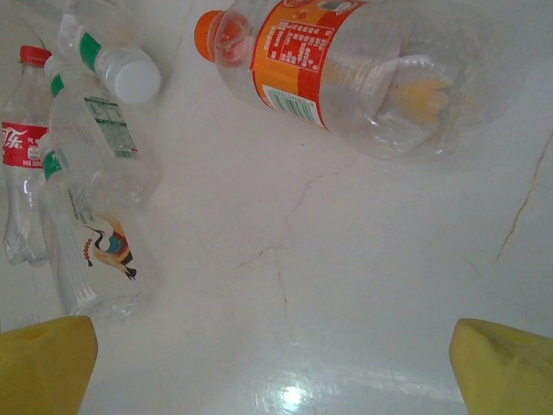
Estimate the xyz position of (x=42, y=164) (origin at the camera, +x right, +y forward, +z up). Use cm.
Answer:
(-23.2, 34.9, 4.3)

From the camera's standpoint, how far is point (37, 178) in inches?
15.19

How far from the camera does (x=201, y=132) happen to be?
271 millimetres

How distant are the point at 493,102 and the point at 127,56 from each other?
239 mm

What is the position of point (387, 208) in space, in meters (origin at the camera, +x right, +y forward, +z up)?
(0.057, 0.187, 0.000)

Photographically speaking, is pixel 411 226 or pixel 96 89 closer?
pixel 411 226

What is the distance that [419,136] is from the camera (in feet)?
0.440

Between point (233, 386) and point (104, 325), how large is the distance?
7.76 inches

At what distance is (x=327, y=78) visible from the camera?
139mm

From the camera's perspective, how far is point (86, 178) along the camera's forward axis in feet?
0.891

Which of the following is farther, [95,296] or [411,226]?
[95,296]

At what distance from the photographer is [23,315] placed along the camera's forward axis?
1.817 feet

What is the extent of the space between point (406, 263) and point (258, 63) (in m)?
0.120

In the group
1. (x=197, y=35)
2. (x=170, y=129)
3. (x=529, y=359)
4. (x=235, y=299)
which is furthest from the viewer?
(x=170, y=129)

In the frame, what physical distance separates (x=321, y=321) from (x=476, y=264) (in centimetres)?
9.2

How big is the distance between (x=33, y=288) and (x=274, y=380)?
0.451 metres

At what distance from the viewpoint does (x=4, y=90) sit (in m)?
0.395

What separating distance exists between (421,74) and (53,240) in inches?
11.88

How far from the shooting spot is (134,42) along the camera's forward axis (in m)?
0.296

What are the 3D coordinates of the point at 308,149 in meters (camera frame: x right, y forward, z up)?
(0.019, 0.214, 0.034)

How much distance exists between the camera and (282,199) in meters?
0.228

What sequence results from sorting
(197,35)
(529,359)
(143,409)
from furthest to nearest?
1. (143,409)
2. (197,35)
3. (529,359)

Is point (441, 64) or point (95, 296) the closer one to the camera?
point (441, 64)
